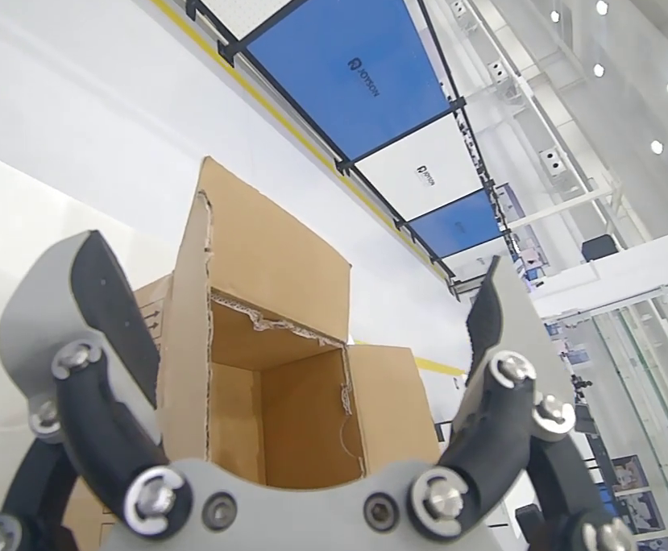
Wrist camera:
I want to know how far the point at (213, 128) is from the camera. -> 184 centimetres.
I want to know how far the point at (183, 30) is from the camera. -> 188 centimetres.
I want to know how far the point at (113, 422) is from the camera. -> 7 centimetres.
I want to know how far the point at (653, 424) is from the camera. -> 592 centimetres.
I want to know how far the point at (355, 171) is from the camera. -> 342 centimetres.
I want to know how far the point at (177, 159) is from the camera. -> 153 centimetres.
